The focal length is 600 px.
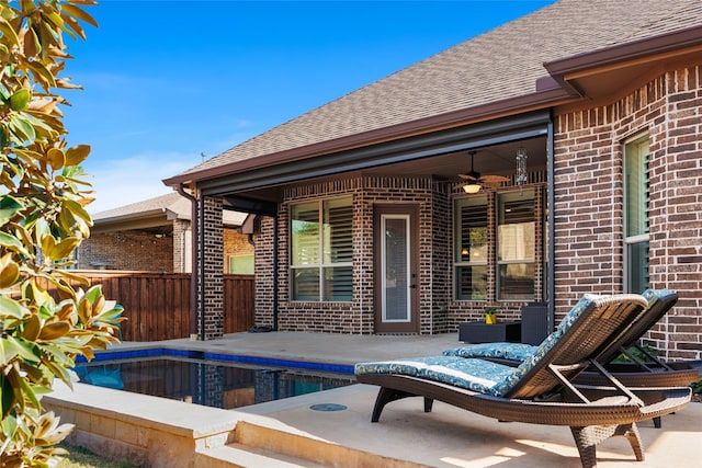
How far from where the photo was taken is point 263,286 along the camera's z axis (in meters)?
12.1

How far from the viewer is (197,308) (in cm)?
1018

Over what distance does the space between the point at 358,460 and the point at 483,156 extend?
6.42 metres

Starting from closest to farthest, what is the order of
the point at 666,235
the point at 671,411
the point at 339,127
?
the point at 671,411, the point at 666,235, the point at 339,127

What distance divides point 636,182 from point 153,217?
1384 centimetres

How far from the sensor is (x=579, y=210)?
599 cm

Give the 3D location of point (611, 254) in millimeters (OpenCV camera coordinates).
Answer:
(2493, 199, 5758)

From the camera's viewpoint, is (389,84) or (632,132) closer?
(632,132)

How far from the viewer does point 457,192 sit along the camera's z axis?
36.1 feet

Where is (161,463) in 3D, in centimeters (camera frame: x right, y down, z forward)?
(-122, 147, 387)

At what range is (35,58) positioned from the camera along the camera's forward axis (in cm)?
208

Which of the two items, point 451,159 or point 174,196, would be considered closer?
point 451,159

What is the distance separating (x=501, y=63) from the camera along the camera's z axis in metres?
8.82

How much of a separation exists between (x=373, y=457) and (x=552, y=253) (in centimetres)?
362

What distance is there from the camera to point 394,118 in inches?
311

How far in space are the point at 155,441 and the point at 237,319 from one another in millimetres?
8116

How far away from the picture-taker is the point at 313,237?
11555 millimetres

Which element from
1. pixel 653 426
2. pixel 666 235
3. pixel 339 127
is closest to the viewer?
pixel 653 426

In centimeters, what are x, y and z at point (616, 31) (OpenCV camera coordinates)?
(288, -220, 652)

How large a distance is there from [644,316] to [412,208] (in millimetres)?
7217

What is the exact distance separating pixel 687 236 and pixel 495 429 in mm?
2442

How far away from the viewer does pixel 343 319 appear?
35.6 feet
